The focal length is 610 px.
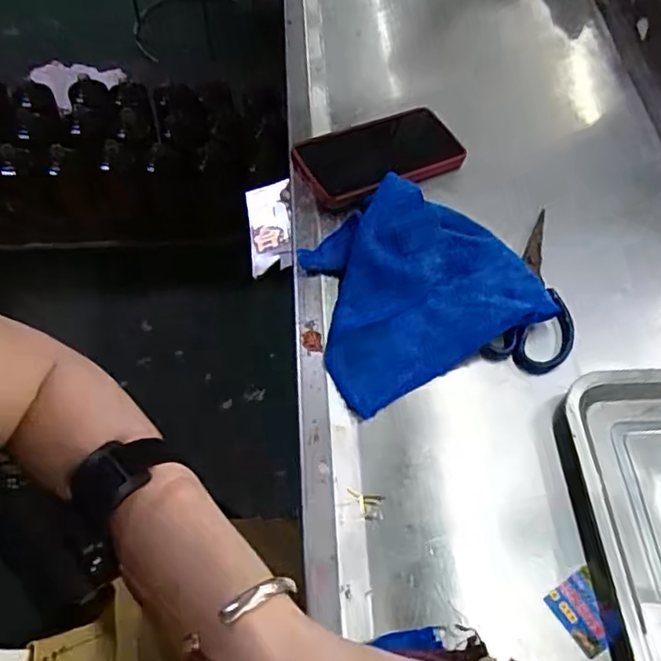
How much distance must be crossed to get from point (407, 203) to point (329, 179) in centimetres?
11.5

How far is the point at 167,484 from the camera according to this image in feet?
1.048

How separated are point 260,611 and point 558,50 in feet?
2.550

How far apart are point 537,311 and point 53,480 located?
383 millimetres

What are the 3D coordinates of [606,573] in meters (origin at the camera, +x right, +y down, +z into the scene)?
(0.194, 0.171, 0.432)

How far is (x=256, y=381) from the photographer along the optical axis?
1.238 m

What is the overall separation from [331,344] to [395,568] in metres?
0.176

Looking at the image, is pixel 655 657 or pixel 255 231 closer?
pixel 655 657

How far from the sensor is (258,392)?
1226mm

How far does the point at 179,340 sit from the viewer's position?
4.103 ft

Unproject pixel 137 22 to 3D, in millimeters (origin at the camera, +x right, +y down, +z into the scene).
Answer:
(-525, -840, 1674)

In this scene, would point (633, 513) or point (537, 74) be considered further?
point (537, 74)

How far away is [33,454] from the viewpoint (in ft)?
1.088

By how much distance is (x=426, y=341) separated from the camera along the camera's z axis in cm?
50.6

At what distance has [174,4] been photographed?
5.889ft

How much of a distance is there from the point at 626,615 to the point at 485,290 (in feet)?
0.861

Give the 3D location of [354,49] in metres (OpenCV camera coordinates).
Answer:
(0.034, -0.399, 0.871)

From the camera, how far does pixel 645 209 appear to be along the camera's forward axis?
0.677 m

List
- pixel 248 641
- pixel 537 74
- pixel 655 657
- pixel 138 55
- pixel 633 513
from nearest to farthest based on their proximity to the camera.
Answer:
1. pixel 248 641
2. pixel 655 657
3. pixel 633 513
4. pixel 537 74
5. pixel 138 55

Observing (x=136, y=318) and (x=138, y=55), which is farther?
(x=138, y=55)

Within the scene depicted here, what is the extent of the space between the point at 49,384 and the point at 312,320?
8.59 inches

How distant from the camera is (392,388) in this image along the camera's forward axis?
49.0cm

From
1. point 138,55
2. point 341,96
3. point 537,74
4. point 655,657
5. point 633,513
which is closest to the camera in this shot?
point 655,657
